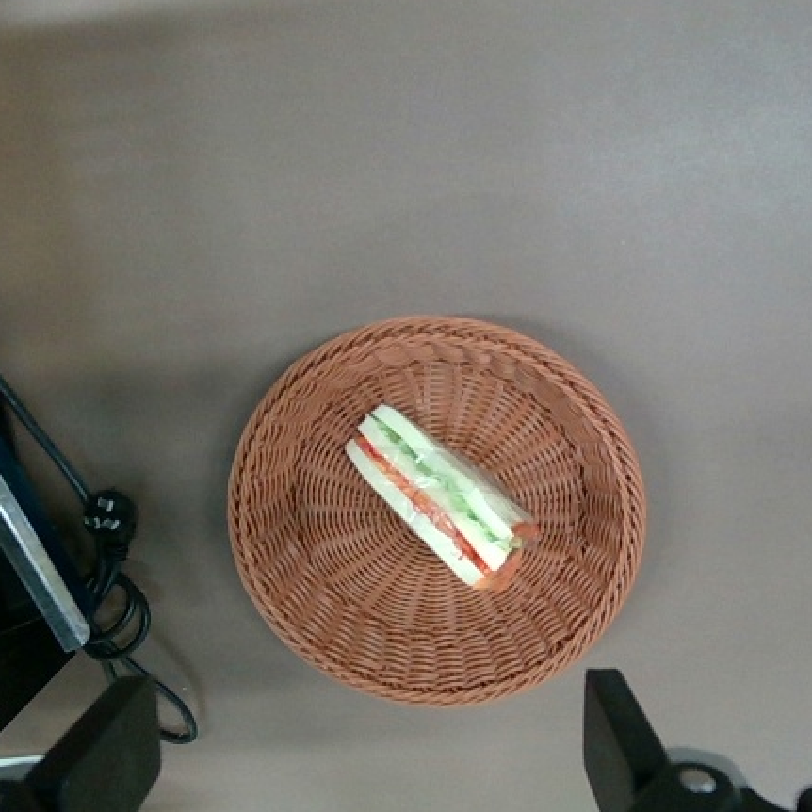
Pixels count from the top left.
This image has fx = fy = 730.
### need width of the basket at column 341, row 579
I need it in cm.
It measures about 29.1cm.

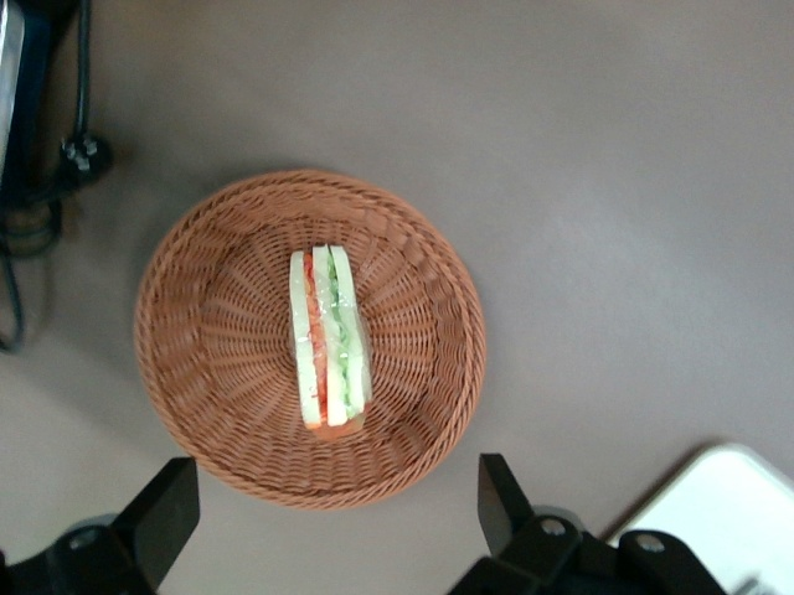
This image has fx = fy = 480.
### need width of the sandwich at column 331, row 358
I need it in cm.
It measures about 5.3cm.

